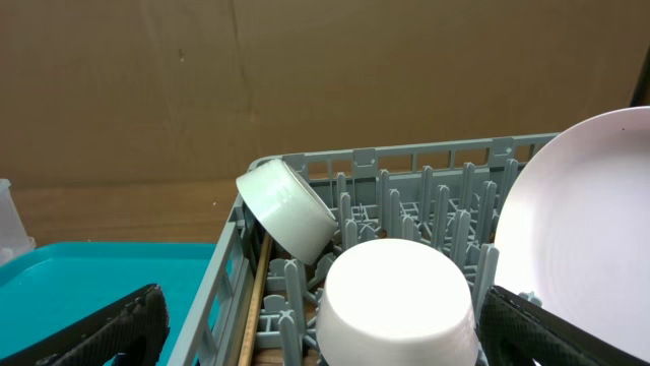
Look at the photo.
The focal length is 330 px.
The camera is separated from the spot at column 204, row 177 by 0.648 m.
The distance from the camera to the spot at column 290, row 269 comes out to 0.254 m.
From the camera's viewpoint, the closer of the spot at column 23, row 39 and the spot at column 394, row 185 is the spot at column 394, row 185.
Along the optical axis, the spot at column 553, row 209 is offset behind the spot at column 530, row 315 by 0.178 m.
